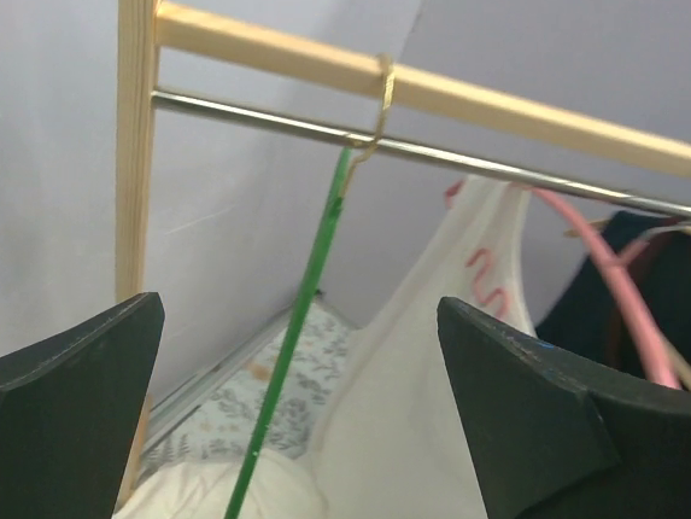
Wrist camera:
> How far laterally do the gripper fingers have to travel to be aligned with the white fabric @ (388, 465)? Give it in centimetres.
8.9 cm to the right.
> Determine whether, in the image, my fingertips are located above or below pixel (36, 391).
Above.
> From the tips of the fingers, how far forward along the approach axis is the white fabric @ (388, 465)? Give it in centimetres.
5.7 cm.
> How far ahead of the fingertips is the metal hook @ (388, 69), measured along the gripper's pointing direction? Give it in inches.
4.0 in.
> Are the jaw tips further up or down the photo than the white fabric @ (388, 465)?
Up.
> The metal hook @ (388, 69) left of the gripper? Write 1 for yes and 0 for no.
0
